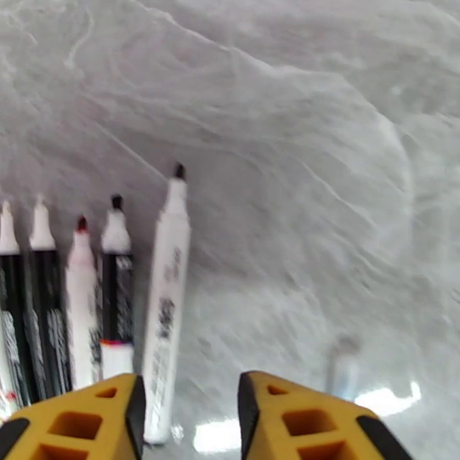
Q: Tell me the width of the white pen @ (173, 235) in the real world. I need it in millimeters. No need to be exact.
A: The white pen @ (173, 235): about 15 mm.
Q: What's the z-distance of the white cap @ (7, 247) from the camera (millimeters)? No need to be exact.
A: Somewhere near 163 mm.
